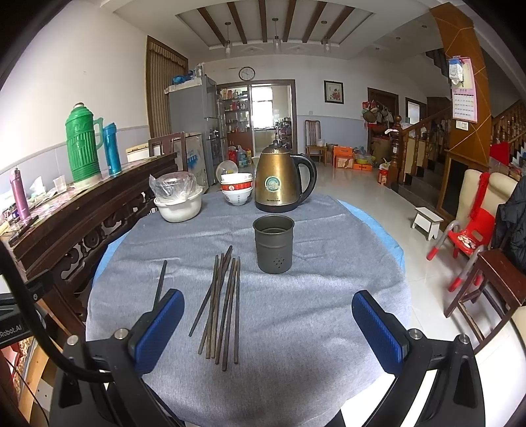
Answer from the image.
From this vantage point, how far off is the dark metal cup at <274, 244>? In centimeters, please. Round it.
38 cm

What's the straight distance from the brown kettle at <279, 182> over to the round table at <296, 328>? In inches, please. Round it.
18 in

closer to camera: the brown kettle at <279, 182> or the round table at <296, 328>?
the round table

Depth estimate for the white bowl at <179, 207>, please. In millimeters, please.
618 mm

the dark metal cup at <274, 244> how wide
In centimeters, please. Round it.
7 cm

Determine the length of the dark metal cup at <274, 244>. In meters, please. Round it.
0.12 m

